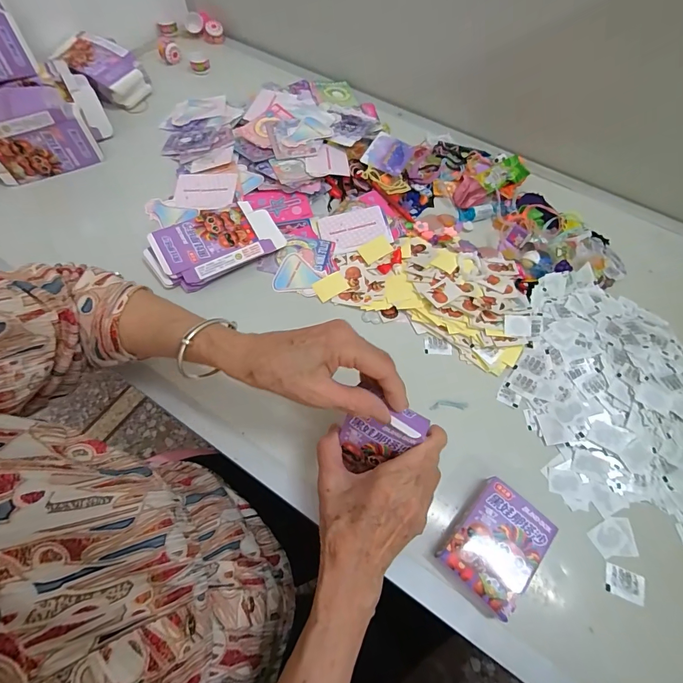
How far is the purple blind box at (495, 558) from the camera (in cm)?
32.3
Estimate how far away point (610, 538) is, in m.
0.339
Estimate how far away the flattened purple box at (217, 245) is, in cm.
46.3
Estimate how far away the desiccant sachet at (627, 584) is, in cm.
32.4
